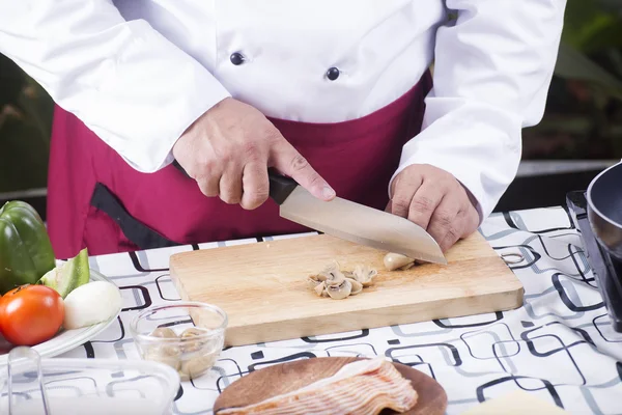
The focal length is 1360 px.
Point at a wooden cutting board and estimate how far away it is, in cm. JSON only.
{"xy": [301, 313], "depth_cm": 136.3}
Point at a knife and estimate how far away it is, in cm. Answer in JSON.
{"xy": [351, 220], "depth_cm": 147.7}
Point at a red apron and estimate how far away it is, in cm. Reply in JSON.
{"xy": [177, 199], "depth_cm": 160.6}
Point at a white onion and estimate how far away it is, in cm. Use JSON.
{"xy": [91, 304], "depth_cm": 131.8}
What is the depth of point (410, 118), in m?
1.688
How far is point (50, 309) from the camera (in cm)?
129.1
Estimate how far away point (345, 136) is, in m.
1.591
